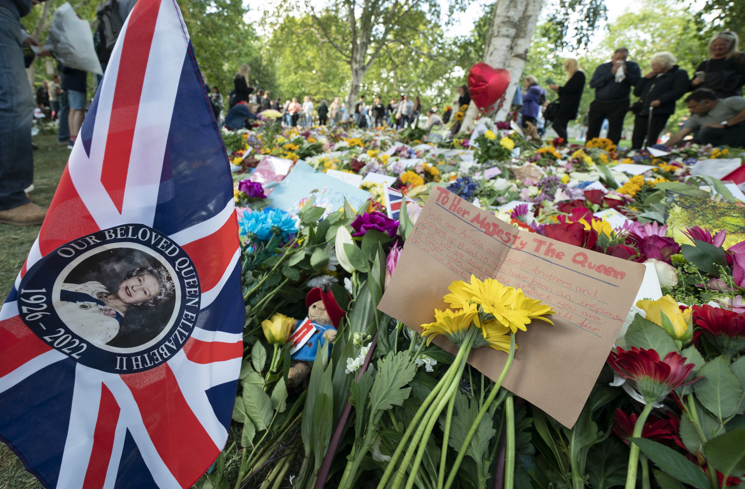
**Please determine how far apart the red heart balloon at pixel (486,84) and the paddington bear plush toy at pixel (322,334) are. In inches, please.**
Close to 130.9 in.

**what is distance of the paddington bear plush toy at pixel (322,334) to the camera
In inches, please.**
Looks like 37.4 in.

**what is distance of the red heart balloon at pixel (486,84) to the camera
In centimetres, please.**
About 364.4 cm from the camera.

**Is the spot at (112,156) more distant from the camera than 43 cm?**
yes

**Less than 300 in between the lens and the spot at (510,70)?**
yes

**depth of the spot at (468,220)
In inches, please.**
28.5 in.

